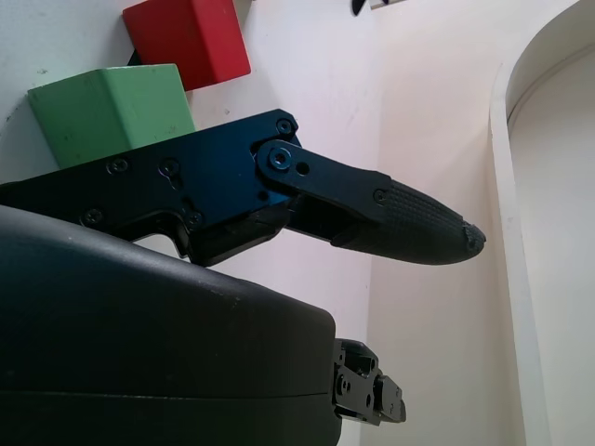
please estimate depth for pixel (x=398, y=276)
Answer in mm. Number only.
719

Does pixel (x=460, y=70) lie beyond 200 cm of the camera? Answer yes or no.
No.

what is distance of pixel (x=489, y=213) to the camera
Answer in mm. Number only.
818

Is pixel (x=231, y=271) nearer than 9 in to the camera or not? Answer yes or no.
No.

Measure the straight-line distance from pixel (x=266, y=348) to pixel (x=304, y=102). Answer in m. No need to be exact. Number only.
0.41

